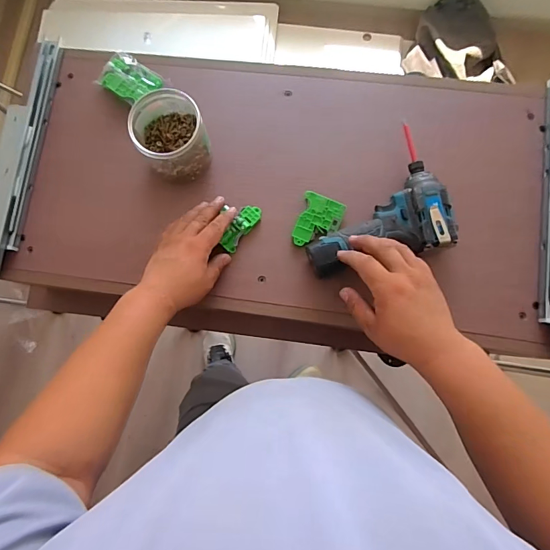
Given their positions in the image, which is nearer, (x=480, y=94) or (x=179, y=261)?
(x=179, y=261)

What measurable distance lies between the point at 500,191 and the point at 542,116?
121mm

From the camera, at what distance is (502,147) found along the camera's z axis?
2.101 ft

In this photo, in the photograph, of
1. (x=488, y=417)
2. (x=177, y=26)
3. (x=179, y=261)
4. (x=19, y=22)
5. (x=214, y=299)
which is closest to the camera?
(x=488, y=417)

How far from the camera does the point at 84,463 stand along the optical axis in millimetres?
377

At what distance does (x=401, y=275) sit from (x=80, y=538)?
369mm

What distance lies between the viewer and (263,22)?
63.44 inches

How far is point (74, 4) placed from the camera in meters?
1.667

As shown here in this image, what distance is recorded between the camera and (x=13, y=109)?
0.610 m

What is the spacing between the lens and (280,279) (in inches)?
22.56

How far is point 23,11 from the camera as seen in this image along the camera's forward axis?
1.862 meters

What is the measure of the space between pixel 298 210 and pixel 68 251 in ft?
1.234

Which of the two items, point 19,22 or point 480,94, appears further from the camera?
point 19,22

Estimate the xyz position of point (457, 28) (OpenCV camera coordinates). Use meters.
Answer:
(0.749, -1.018, 1.656)

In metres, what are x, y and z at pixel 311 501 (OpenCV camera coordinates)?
(0.025, 0.162, 0.284)

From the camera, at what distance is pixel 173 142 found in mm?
576

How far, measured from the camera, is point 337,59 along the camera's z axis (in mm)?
1630

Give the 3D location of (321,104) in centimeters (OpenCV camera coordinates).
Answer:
(7.3, -26.8, 62.0)

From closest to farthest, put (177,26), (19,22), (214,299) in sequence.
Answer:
1. (214,299)
2. (177,26)
3. (19,22)

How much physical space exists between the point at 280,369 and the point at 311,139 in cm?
99.1

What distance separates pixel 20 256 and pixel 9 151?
0.548ft

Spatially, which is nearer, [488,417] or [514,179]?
[488,417]

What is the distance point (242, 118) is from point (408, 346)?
436 millimetres
